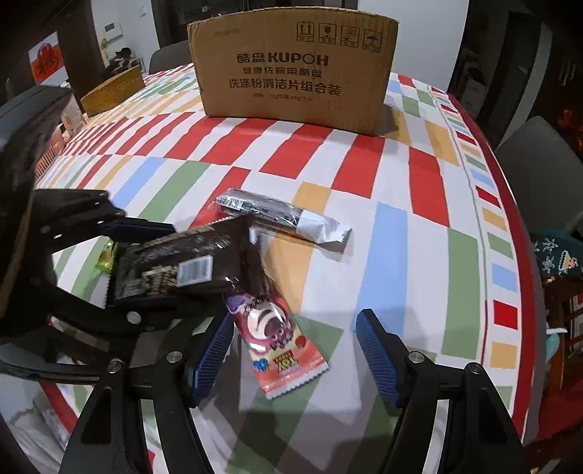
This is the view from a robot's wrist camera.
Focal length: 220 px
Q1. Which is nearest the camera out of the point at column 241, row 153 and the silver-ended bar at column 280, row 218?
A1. The silver-ended bar at column 280, row 218 sits closer.

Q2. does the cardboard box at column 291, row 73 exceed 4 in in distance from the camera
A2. yes

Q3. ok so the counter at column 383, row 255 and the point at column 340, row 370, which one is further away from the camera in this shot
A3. The counter at column 383, row 255 sits farther back.

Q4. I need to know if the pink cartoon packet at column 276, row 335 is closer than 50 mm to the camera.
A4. no

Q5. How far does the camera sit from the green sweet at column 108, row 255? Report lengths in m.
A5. 0.143 m or so.

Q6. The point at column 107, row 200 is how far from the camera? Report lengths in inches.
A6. I'd say 4.9 in.

